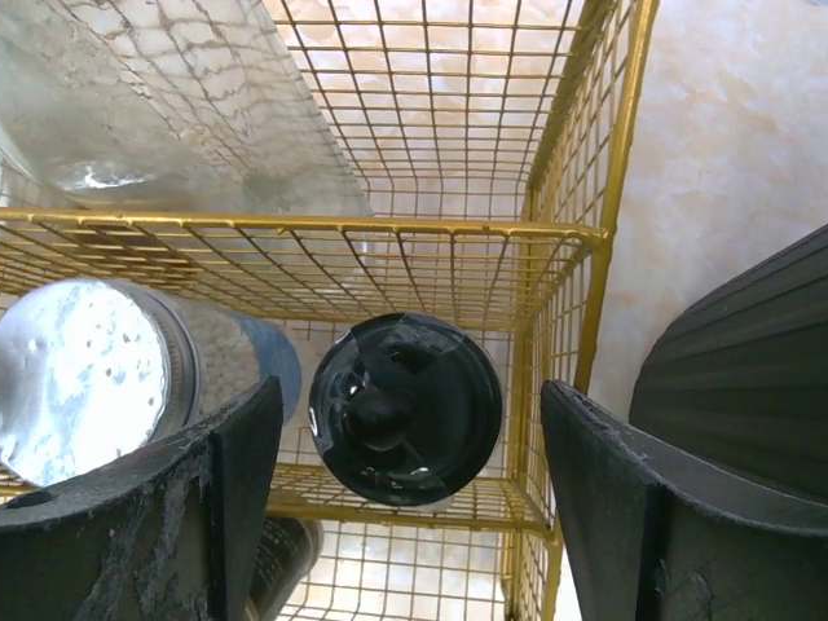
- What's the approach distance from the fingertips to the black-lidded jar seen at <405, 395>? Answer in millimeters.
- 11 millimeters
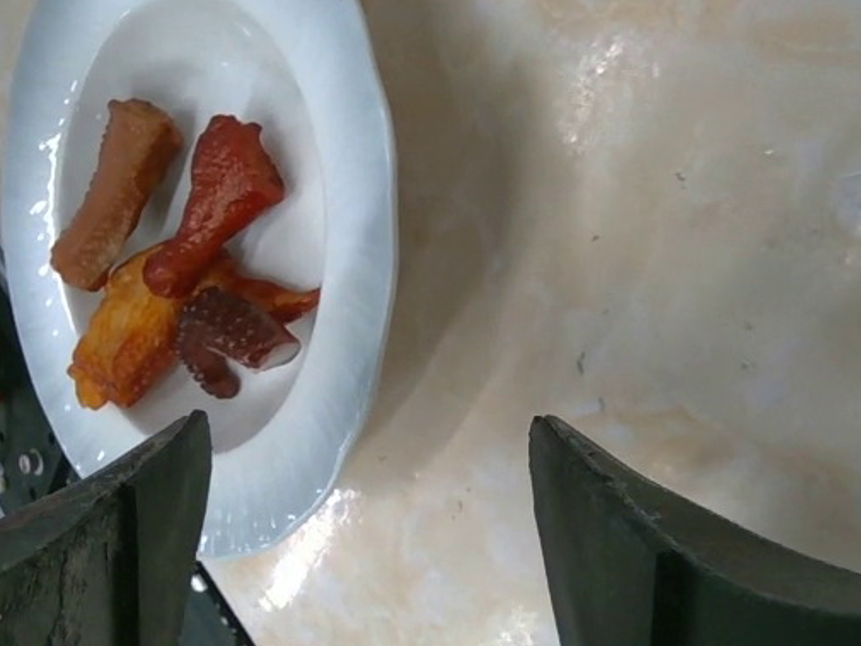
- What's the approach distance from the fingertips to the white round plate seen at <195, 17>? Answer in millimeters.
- 145 millimeters
